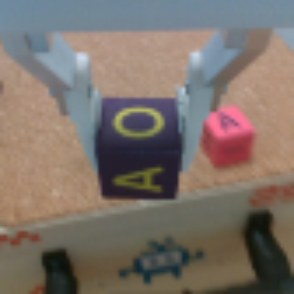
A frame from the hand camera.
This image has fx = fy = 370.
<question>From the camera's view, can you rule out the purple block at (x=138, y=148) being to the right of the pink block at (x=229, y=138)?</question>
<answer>yes</answer>
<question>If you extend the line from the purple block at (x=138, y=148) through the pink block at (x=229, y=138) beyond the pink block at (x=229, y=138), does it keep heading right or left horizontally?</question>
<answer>right</answer>
